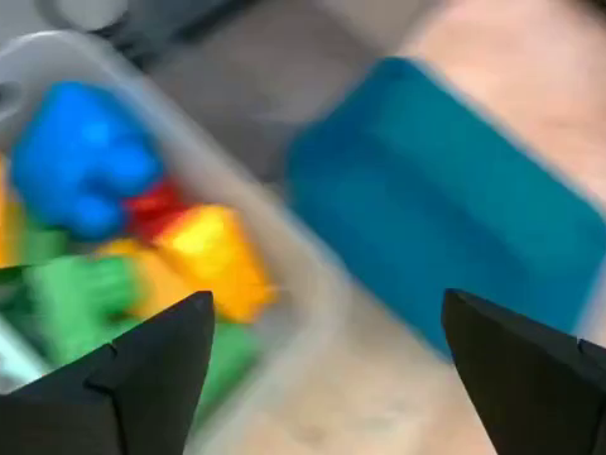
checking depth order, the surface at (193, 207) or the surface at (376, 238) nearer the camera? the surface at (193, 207)
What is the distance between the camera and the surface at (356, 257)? approx. 10.9 in
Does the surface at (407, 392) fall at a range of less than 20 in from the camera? yes
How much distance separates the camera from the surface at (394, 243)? approx. 11.5 in
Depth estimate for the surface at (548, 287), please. approx. 11.2 in
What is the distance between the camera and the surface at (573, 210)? approx. 10.6 in
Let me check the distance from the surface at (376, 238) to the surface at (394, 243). approx. 0.5 in
